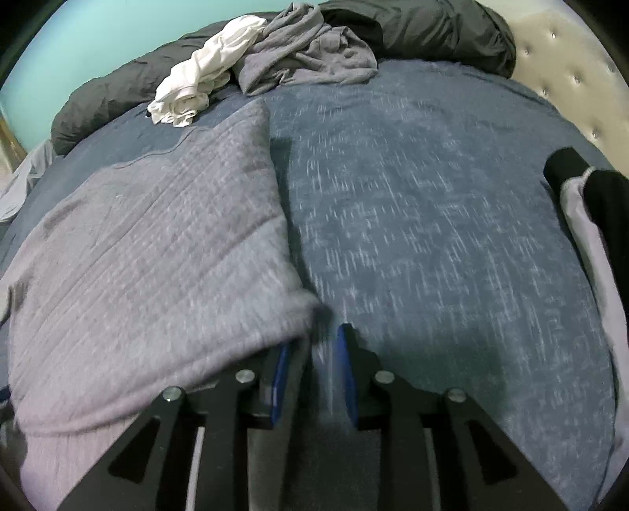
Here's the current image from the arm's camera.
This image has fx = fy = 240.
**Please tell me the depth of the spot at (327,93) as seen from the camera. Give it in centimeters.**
29.5 centimeters

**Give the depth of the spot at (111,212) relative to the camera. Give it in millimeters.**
204 millimeters

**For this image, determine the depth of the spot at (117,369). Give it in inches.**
3.8 inches

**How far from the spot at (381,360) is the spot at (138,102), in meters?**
0.878 meters

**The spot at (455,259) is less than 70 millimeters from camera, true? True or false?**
false

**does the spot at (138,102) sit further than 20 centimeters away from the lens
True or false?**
true

